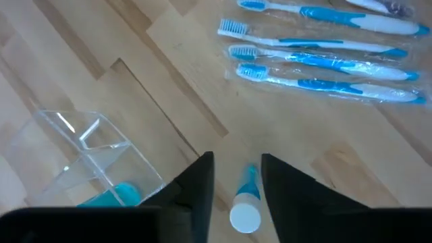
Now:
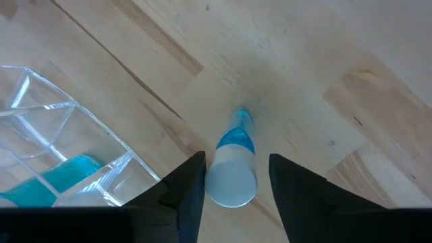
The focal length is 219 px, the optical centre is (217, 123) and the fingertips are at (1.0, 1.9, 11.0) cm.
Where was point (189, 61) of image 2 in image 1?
[219, 126]
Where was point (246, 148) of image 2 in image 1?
[255, 197]
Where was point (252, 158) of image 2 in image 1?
[258, 203]
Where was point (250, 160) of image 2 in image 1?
[258, 204]
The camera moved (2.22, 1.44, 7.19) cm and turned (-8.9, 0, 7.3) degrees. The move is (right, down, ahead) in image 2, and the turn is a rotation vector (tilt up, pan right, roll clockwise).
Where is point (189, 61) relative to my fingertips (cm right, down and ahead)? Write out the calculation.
Same point in image 1: (219, 126)
Lens distortion: small
Without the rotation = (219, 126) rotated by (8.9, 0, -7.3) degrees = (217, 92)
Shift in y = 92 - 61 = 31 px
Pixels from centre = 92 - 123 = -31 px
Depth = (focal length * move down - pixels from centre * move ahead) / shift = (219 * 1.44 - (-31) * 7.19) / 31 = (315.36 - (-222.89)) / 31 = 538.25 / 31 = 17.4 cm
Right of the camera = (x - centre x) * depth / focal length = (189 - 217) * 17.4 / 219 = -2.2 cm
Down from the camera = (y - centre y) * depth / focal length = (61 - 123) * 17.4 / 219 = -4.9 cm
From the fingertips = (right, down, depth) - fingertips = (-2.2, -4.9, 17.4) - (1.0, 1.9, 11.0) = (-3.2, -6.8, 6.4) cm
Is that point where the fingertips would close? no
